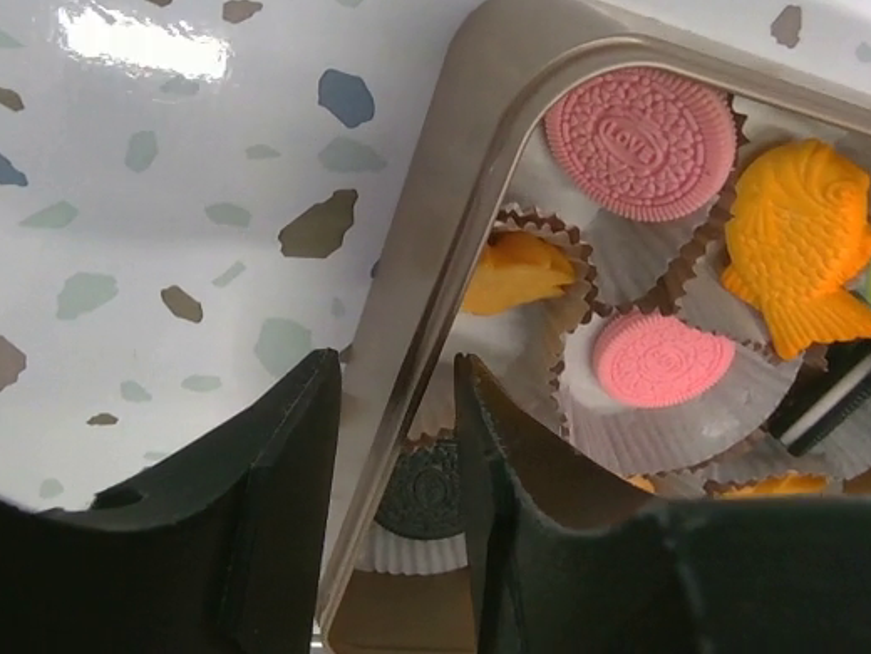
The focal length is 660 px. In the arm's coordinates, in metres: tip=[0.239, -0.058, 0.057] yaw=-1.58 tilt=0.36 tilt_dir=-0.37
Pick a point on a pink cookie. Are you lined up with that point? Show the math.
Pink cookie: pixel (652, 361)
Where the gripper would land: (395, 364)
Error right in the image ≈ 0.083 m
Error up in the image ≈ -0.034 m
Image right, in the arm's axes = (cos(yaw), sin(yaw)) = (cos(-1.58), sin(-1.58)) = (-0.009, -1.000)
Image up, in the arm's axes = (-sin(yaw), cos(yaw)) = (1.000, -0.009)
Move = error right × image right + error up × image up = 0.083 × (-0.009, -1.000) + (-0.034) × (1.000, -0.009) = (-0.035, -0.083) m
Target = tip + move = (0.239, -0.058) + (-0.035, -0.083) = (0.204, -0.141) m
Length of the move = √((-0.035)² + (-0.083)²) = 0.090 m
Lined up (within 0.02 m)? 0.090 ≥ 0.02, so no
